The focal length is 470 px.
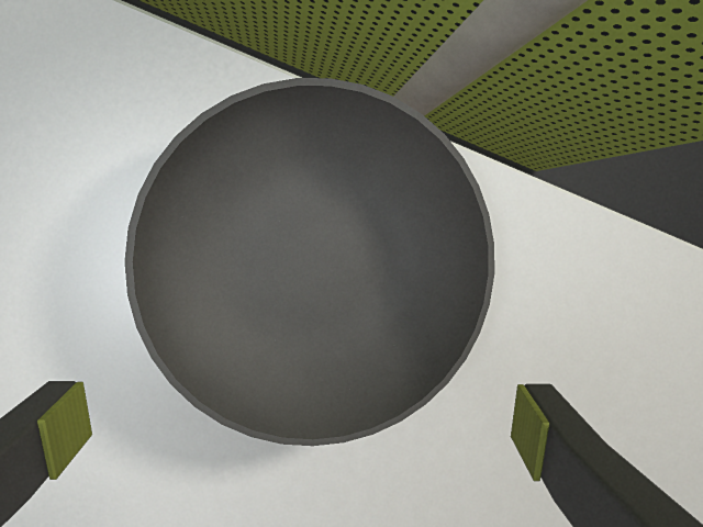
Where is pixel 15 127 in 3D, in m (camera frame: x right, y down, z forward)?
(-0.149, -0.060, 0.208)

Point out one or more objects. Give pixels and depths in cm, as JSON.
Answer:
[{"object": "bowl", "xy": [310, 261], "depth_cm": 23.0}]

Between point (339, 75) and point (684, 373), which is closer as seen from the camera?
point (684, 373)

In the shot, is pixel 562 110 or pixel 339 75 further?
pixel 339 75

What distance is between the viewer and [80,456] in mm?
226

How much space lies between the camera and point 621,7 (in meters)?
0.402

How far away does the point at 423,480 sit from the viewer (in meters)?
0.254

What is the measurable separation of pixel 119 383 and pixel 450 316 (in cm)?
16.2

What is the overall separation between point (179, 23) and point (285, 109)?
76.8 cm

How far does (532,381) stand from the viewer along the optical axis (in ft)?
0.849

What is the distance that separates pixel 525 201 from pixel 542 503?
171 millimetres

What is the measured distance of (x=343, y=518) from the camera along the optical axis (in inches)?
9.82

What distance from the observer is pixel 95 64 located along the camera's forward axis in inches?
8.29

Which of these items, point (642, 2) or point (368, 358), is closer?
point (368, 358)

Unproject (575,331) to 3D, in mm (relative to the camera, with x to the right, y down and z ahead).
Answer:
(124, 37, 260)

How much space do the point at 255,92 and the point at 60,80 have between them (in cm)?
9.5

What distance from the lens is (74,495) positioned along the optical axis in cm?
22.7

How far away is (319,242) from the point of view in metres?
0.230
